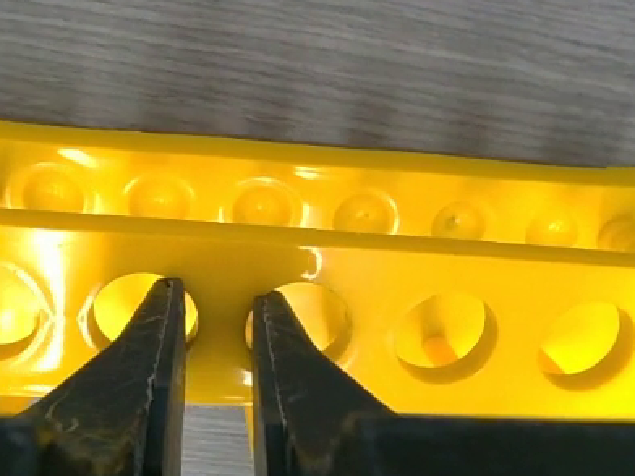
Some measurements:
[request] Does point [473, 369] fall at a range of less than 10in from the camera? Reply YES or NO.
[reply] YES
[request] Tell me how far into the scene point [375, 227] sits, measured from the camera. A rough figure will do.
[reply] 9in
[request] In this photo, does point [170, 258] lie less than 2.7in from the point the shot was taken from? Reply YES or NO.
[reply] NO
[request] When you look at this picture and think about how far things are from the camera, which would you say is nearer, point [159, 120] or point [21, 355]?
[reply] point [21, 355]
[request] Need depth of point [410, 277] from the camera. A rough figure will do.
[reply] 6in
[request] At what distance from the camera does point [0, 161] appear? A rough figure will do.
[reply] 8in
